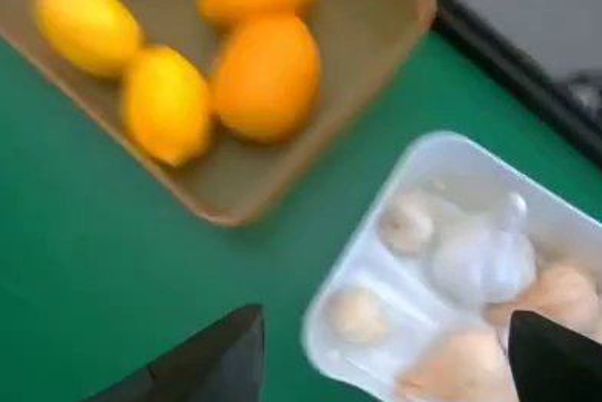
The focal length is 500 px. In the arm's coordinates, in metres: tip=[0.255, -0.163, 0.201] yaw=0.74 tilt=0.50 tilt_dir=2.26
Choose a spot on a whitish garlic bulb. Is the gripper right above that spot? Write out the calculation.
Whitish garlic bulb: at (355, 313)
Spot straight below the gripper: (353, 318)
Gap right in the picture ≈ 0.001 m
Gap up in the picture ≈ 0.003 m
Picture right, in the arm's axes = (cos(yaw), sin(yaw)) = (cos(0.74), sin(0.74)) = (0.738, 0.674)
Picture up, in the arm's axes = (-sin(yaw), cos(yaw)) = (-0.674, 0.738)
Move = gap right × picture right + gap up × picture up = 0.001 × (0.738, 0.674) + 0.003 × (-0.674, 0.738) = (-0.001, 0.003) m
Target = tip + move = (0.255, -0.163) + (-0.001, 0.003) = (0.254, -0.160) m
Distance to move = √((-0.001)² + 0.003²) = 0.003 m
Lined up (within 0.02 m)? 0.003 < 0.02, so yes
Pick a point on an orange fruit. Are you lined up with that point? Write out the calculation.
Orange fruit: at (267, 68)
Spot straight below the gripper: (353, 318)
Gap right in the picture ≈ -0.049 m
Gap up in the picture ≈ 0.137 m
Picture right, in the arm's axes = (cos(yaw), sin(yaw)) = (cos(0.74), sin(0.74)) = (0.738, 0.674)
Picture up, in the arm's axes = (-sin(yaw), cos(yaw)) = (-0.674, 0.738)
Move = gap right × picture right + gap up × picture up = -0.049 × (0.738, 0.674) + 0.137 × (-0.674, 0.738) = (-0.129, 0.068) m
Target = tip + move = (0.255, -0.163) + (-0.129, 0.068) = (0.126, -0.095) m
Distance to move = √((-0.129)² + 0.068²) = 0.146 m
Lined up (within 0.02 m)? 0.146 ≥ 0.02, so no
